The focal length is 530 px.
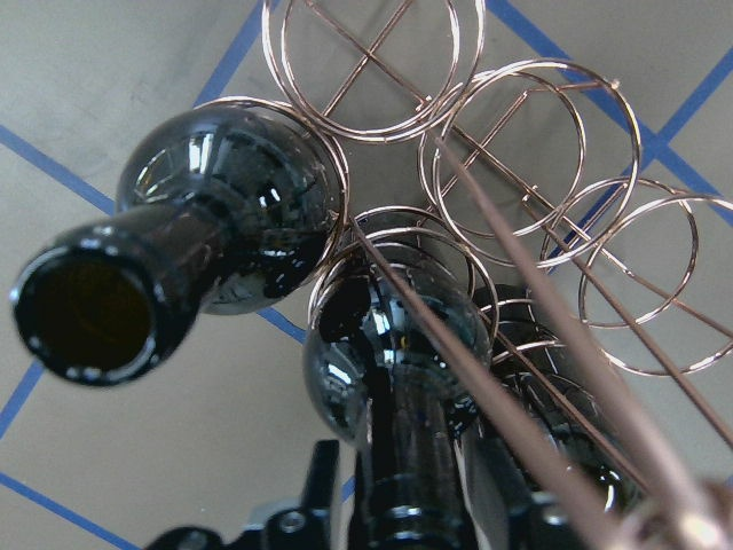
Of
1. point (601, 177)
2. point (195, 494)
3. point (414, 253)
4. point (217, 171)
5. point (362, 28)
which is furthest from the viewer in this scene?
point (195, 494)

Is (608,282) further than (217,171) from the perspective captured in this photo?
Yes

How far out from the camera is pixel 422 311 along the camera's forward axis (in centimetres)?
18.0

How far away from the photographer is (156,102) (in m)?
0.320

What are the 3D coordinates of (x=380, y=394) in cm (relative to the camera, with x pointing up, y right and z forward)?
(-3.6, 0.2, 15.3)

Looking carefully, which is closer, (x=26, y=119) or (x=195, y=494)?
(x=26, y=119)

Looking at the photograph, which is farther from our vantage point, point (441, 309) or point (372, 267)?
point (372, 267)

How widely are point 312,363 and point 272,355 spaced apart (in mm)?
204

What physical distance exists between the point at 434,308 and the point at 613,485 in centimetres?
13.2

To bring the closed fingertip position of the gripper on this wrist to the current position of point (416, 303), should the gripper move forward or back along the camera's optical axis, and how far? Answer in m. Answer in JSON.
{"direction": "forward", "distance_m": 0.024}

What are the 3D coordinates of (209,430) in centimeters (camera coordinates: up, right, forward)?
(-11.8, -12.2, 39.3)

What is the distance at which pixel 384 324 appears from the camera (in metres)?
0.172

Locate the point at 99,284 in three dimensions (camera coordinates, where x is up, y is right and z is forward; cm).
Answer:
(-0.3, -6.0, 11.6)

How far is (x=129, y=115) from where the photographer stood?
32.3cm

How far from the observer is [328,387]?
0.557ft

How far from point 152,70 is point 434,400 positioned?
27.1 centimetres

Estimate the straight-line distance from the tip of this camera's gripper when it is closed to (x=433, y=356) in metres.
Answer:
0.035

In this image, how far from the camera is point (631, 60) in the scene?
0.313 meters

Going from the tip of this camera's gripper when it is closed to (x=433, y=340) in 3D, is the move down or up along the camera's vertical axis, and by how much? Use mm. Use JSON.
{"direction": "up", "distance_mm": 38}

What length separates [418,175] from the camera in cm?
33.4

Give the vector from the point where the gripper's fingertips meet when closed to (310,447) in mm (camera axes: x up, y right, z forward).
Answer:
(-72, -58, 239)

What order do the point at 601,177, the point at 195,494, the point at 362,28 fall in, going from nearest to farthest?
the point at 362,28, the point at 601,177, the point at 195,494

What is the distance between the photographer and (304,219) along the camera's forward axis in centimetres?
19.4

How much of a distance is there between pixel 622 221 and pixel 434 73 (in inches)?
6.05

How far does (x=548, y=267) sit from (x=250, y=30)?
0.234 m

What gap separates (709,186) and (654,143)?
4.7cm

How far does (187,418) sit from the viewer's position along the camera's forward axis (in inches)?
15.34
